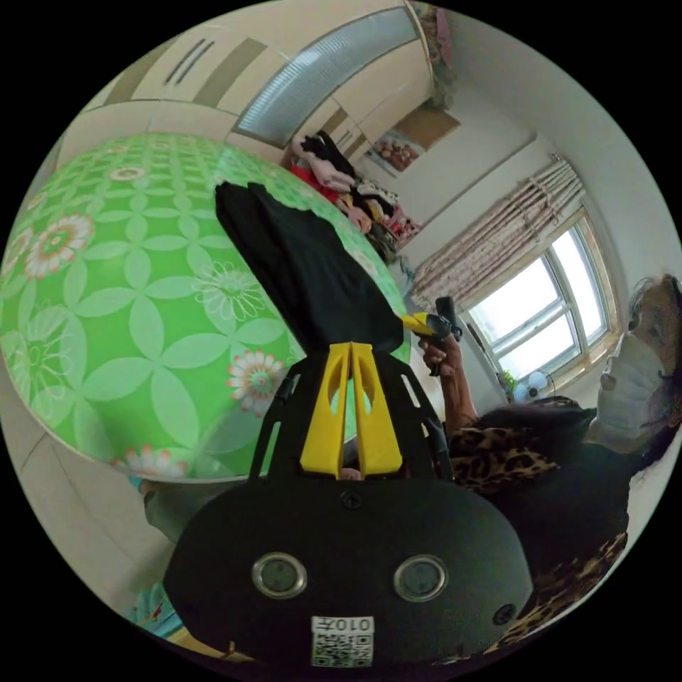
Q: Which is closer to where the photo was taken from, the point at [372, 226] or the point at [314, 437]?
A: The point at [314, 437].
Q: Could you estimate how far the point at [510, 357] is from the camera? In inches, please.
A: 88.7 inches.
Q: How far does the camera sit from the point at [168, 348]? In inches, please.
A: 5.5 inches.
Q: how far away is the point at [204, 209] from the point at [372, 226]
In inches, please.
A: 72.6 inches.
